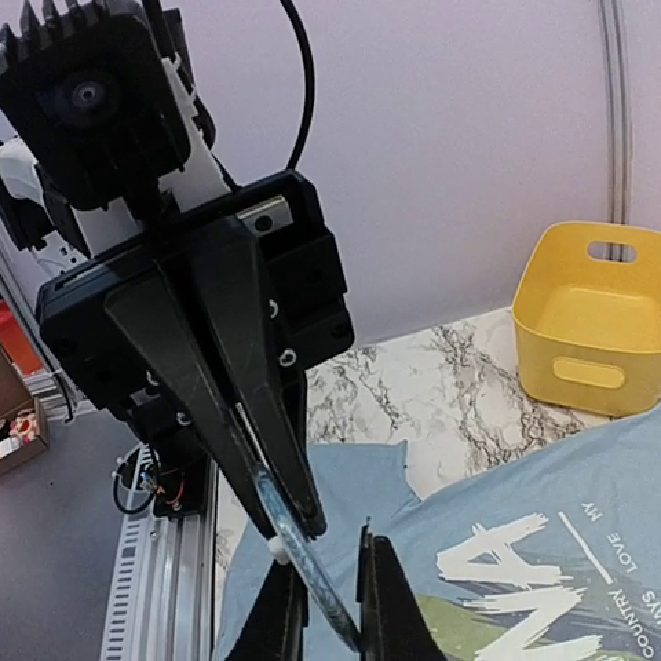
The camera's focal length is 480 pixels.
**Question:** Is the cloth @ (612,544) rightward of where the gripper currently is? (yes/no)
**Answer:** Yes

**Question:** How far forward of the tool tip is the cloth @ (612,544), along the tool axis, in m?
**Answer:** 0.166 meters

